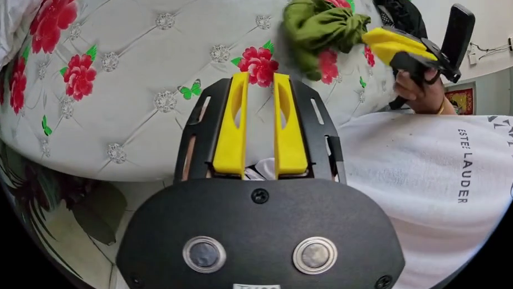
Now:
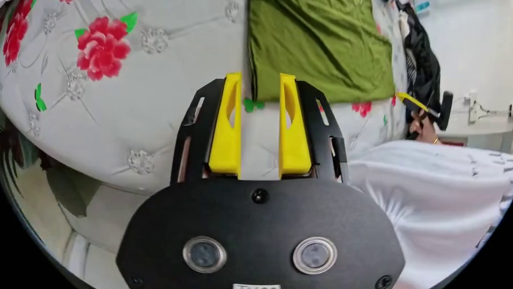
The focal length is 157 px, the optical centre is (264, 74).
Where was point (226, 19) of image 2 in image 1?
[157, 28]
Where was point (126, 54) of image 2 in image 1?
[94, 76]
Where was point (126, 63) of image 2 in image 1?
[95, 82]
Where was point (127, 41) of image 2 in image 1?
[93, 67]
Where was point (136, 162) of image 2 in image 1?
[114, 154]
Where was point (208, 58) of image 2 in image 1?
[147, 63]
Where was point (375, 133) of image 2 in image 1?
[350, 97]
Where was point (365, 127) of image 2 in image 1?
[333, 93]
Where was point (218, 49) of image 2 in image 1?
[154, 54]
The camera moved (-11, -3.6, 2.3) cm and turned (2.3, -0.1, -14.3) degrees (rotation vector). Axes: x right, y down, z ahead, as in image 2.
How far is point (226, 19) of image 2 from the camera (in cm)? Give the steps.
In image 1: (157, 28)
Lens distortion: too large to triangulate
Depth by eye: about 21.7 cm
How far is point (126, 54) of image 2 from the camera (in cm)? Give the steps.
In image 1: (94, 76)
Lens distortion: too large to triangulate
Depth by eye: about 14.7 cm
